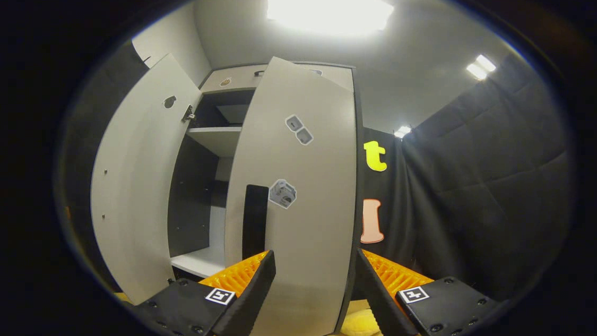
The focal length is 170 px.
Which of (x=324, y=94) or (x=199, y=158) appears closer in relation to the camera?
(x=324, y=94)

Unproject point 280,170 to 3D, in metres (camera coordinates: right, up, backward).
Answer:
(-0.033, -0.004, -0.318)

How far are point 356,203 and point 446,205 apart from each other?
741 mm

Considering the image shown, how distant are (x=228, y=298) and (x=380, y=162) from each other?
1.194 metres

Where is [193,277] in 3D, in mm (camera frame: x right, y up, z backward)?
(-389, -421, -394)

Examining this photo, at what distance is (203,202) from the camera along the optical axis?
637 mm

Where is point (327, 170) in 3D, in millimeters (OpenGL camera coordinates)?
(61, -5, -349)

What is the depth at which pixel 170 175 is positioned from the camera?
409mm

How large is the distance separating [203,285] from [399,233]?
3.619 feet

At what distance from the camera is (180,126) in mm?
439

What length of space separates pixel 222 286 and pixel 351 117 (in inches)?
17.57

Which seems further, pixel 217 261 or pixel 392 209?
pixel 392 209

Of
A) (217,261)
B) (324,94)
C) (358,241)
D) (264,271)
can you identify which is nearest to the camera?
(264,271)

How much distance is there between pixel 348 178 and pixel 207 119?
2.009 ft

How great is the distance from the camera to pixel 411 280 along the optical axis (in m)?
0.068

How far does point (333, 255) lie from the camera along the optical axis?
0.307m

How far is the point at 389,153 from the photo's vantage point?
1133 millimetres

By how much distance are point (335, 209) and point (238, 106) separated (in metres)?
0.569

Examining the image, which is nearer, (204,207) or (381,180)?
(204,207)

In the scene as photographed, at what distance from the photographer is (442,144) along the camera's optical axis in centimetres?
74.1

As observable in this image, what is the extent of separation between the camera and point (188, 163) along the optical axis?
0.527m

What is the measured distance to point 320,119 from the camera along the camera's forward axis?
37.3 centimetres

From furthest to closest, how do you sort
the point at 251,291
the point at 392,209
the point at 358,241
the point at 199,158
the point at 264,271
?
the point at 392,209 > the point at 199,158 > the point at 358,241 > the point at 264,271 > the point at 251,291
